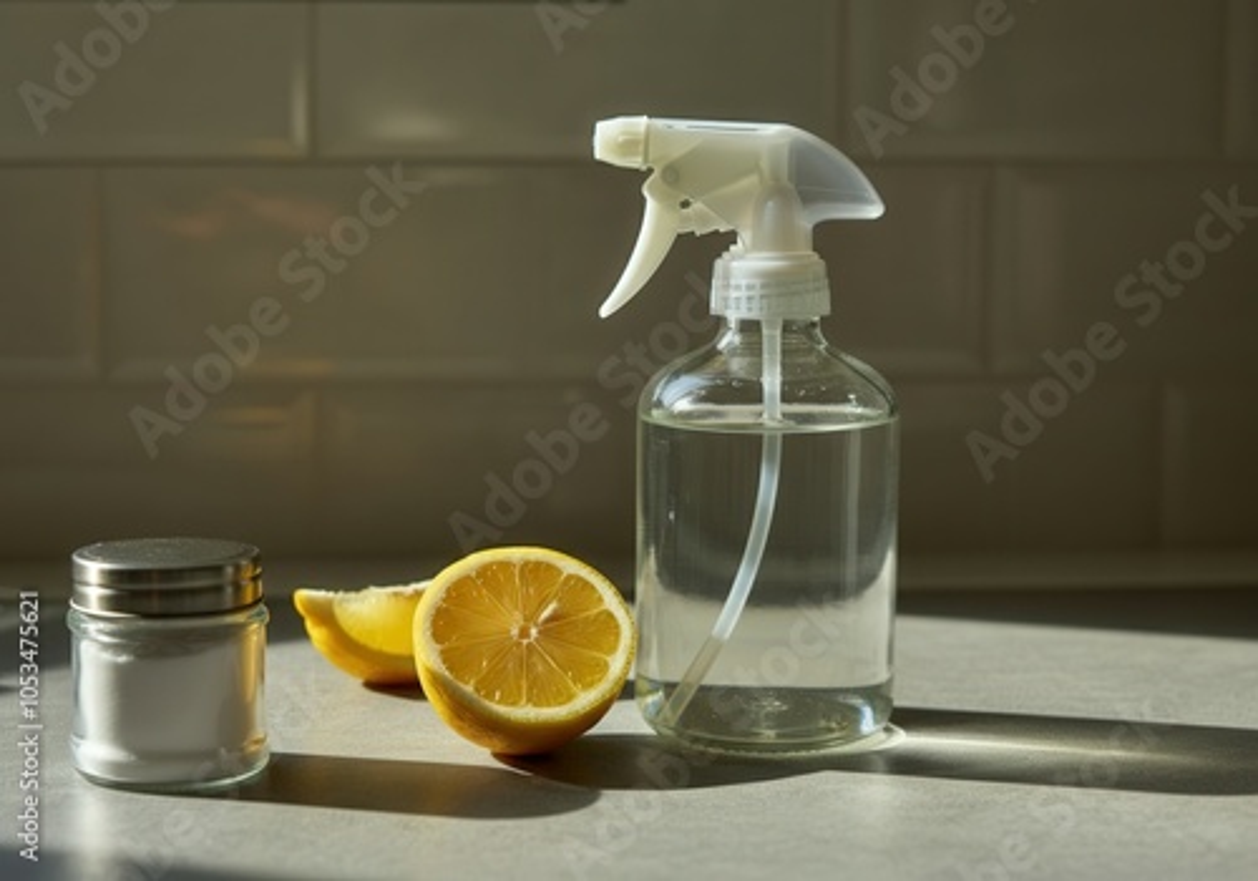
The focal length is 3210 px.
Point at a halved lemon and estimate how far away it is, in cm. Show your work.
Position in the image: (522, 648)
Opposite edges: (416, 645), (632, 650)
Size in the image = √((632 - 416)² + (650 - 645)²) = 216 px
Physical size ≈ 6.2 cm
Depth = focal length × physical size / size in the image = 3210 × 6.2 / 216 = 92.1 cm
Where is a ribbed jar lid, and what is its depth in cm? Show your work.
Position in the image: (167, 577)
Opposite edges: (74, 577), (260, 575)
Size in the image = √((260 - 74)² + (577 - 575)²) = 186 px
Physical size ≈ 5.1 cm
Depth = focal length × physical size / size in the image = 3210 × 5.1 / 186 = 88.0 cm
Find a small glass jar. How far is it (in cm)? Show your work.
Position in the image: (167, 663)
Opposite edges: (164, 539), (172, 789)
Size in the image = √((172 - 164)² + (789 - 539)²) = 250 px
Physical size ≈ 6.9 cm
Depth = focal length × physical size / size in the image = 3210 × 6.9 / 250 = 88.6 cm
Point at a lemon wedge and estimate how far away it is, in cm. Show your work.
Position in the image: (363, 630)
Opposite edges: (293, 600), (413, 650)
Size in the image = √((413 - 293)² + (650 - 600)²) = 130 px
Physical size ≈ 4.1 cm
Depth = focal length × physical size / size in the image = 3210 × 4.1 / 130 = 101.2 cm
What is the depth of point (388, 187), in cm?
117.6
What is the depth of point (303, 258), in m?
1.17
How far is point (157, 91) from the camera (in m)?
1.16
